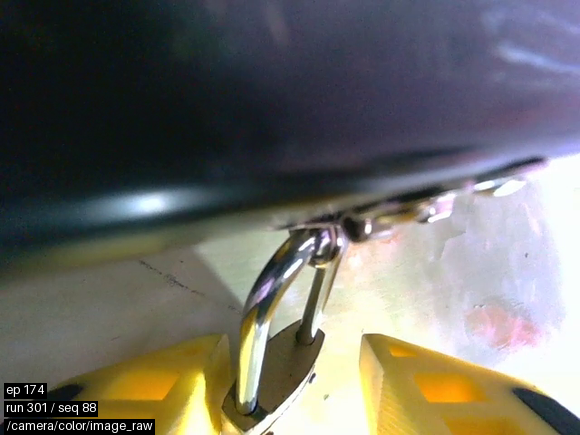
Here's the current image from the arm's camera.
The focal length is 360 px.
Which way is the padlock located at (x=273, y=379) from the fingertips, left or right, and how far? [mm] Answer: Left by 4 mm
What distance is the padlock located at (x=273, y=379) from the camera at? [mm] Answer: 78 mm
